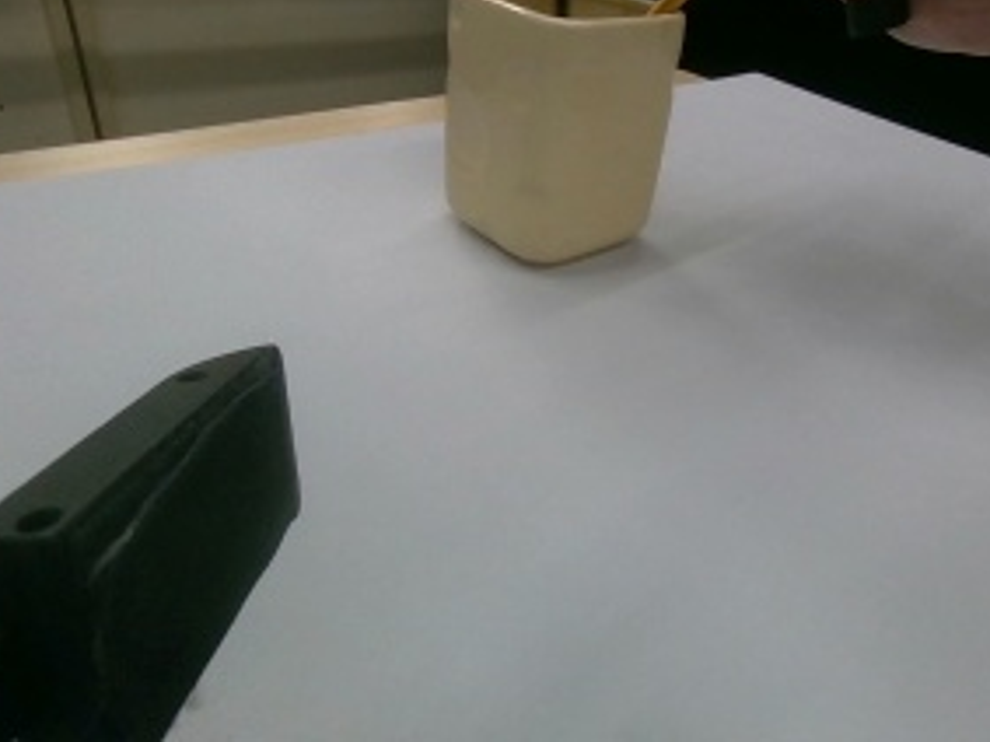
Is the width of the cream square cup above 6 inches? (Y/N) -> N
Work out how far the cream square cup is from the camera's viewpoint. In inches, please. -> ~11.7 inches
